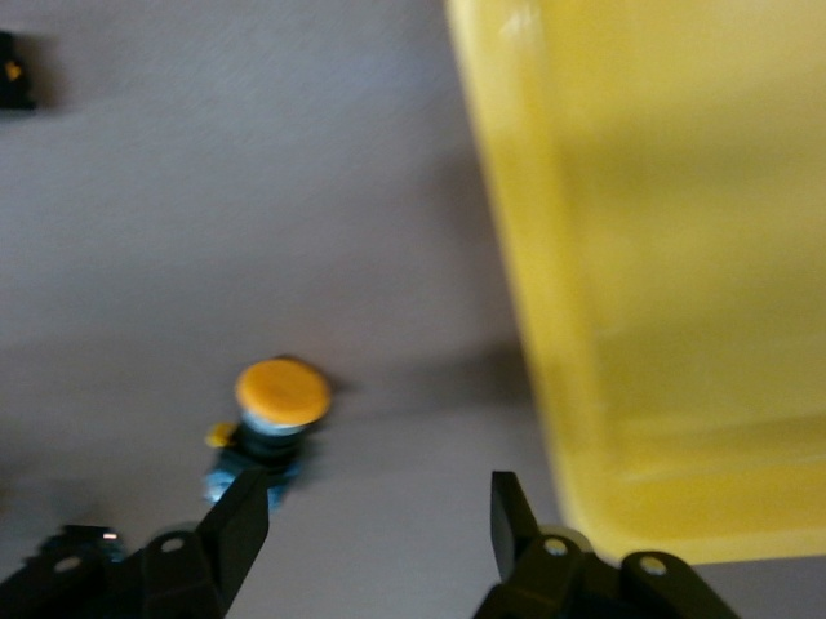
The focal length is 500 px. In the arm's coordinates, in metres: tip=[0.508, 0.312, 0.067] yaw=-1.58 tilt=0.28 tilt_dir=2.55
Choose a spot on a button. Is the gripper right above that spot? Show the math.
Button: pixel (278, 413)
Spot straight below the gripper: (415, 388)
Error right in the picture ≈ -0.059 m
Error up in the picture ≈ -0.007 m
Picture right, in the arm's axes = (cos(yaw), sin(yaw)) = (cos(-1.58), sin(-1.58)) = (-0.009, -1.000)
Picture up, in the arm's axes = (-sin(yaw), cos(yaw)) = (1.000, -0.009)
Move = error right × picture right + error up × picture up = -0.059 × (-0.009, -1.000) + (-0.007) × (1.000, -0.009) = (-0.006, 0.059) m
Goal = tip + move = (0.508, 0.312) + (-0.006, 0.059) = (0.502, 0.371) m
Distance to move = √((-0.006)² + 0.059²) = 0.059 m
Lined up (within 0.02 m)? 0.059 ≥ 0.02, so no
